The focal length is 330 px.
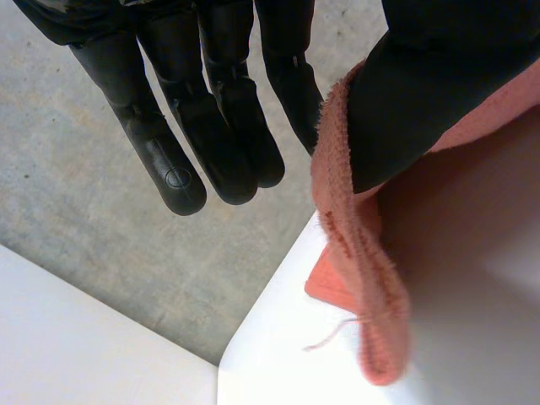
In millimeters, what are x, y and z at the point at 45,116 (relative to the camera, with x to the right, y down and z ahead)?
(-393, -156, 572)

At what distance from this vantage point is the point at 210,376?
1.901 feet

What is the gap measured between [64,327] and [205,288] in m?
0.233

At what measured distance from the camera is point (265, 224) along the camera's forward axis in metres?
0.639

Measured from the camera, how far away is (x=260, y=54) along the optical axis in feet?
2.024

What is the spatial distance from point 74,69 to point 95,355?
47.4 cm

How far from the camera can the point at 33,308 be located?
0.484 metres

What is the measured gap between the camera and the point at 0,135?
1.850 feet

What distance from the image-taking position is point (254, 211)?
0.634 metres

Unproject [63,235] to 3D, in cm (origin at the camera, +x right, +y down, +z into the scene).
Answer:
(-37.1, 5.5, 59.0)

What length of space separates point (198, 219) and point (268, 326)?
0.784ft

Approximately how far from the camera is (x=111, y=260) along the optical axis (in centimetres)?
60.4

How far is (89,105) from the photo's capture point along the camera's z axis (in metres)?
0.581

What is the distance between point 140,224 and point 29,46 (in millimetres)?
354

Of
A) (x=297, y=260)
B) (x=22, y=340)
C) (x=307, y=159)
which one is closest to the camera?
(x=22, y=340)

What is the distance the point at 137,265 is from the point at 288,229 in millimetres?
290

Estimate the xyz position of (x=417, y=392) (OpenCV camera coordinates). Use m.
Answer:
(0.089, 0.114, 0.200)

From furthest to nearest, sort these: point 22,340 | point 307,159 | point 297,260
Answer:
point 307,159 > point 297,260 > point 22,340

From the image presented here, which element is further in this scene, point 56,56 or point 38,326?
point 56,56

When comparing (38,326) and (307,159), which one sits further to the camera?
(307,159)

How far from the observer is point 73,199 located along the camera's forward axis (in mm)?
588

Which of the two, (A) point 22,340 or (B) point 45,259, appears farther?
(B) point 45,259

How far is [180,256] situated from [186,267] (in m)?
0.024
